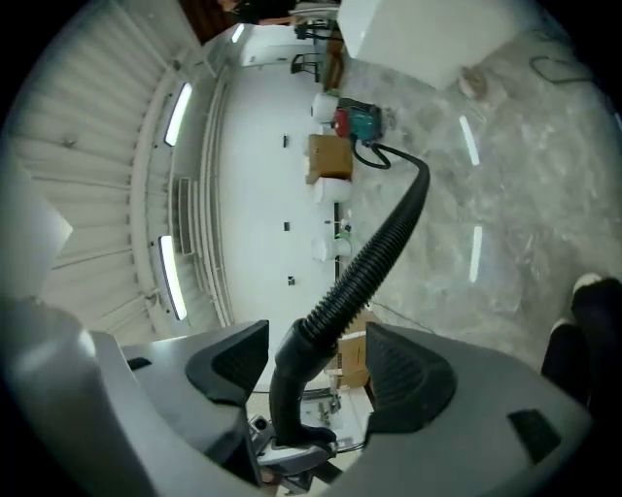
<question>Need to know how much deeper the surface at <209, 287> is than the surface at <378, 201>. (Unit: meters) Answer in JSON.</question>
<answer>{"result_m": 1.04}</answer>
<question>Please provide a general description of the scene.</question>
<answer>The photo shows a wide, sideways view of a workshop-like room with a glossy grey floor, white walls and bright strip lights on the ceiling. A gripper is positioned around a black ribbed hose, which leads towards a teal and red machine near the wall. Cardboard boxes and white containers also stand along the wall.</answer>
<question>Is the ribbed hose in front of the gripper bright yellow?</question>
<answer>No, it is black.</answer>
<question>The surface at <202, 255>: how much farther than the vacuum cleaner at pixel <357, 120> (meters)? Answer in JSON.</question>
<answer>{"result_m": 1.23}</answer>
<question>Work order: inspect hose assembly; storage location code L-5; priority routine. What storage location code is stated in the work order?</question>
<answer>The stated storage location code is L-5.</answer>
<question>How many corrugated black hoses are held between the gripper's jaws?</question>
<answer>There is one corrugated black hose between the jaws.</answer>
